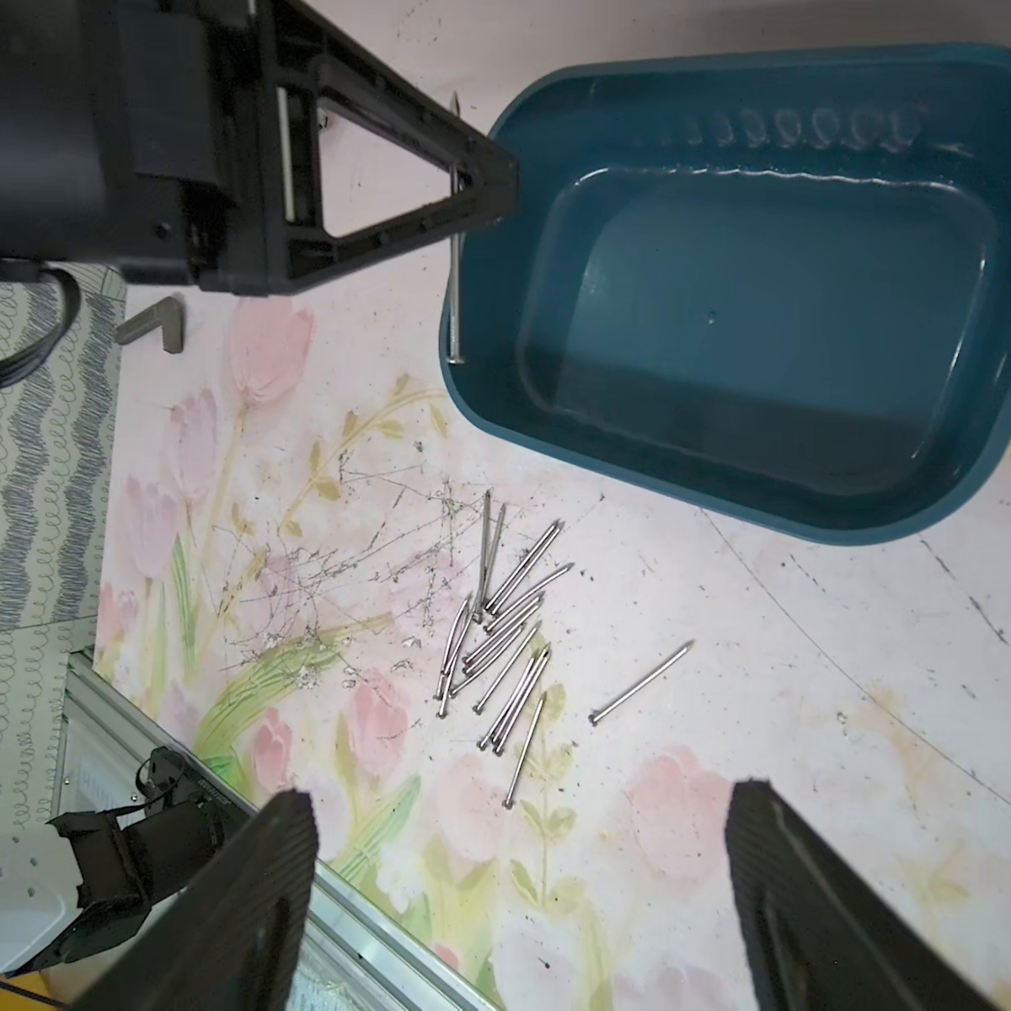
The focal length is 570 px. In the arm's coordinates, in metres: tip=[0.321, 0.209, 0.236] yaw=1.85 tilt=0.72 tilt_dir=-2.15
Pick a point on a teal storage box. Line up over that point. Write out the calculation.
Teal storage box: at (748, 289)
Spot straight below the gripper: (737, 626)
Offset right in the picture ~ 0.011 m
Offset up in the picture ~ 0.157 m
Picture right, in the arm's axes = (cos(yaw), sin(yaw)) = (cos(1.85), sin(1.85)) = (-0.276, 0.961)
Picture up, in the arm's axes = (-sin(yaw), cos(yaw)) = (-0.961, -0.276)
Move = offset right * picture right + offset up * picture up = 0.011 * (-0.276, 0.961) + 0.157 * (-0.961, -0.276) = (-0.154, -0.033) m
Goal = tip + move = (0.321, 0.209) + (-0.154, -0.033) = (0.167, 0.176) m
Length of the move = sqrt((-0.154)**2 + (-0.033)**2) = 0.157 m
Lined up already (within 0.02 m)? 0.157 >= 0.02, so no
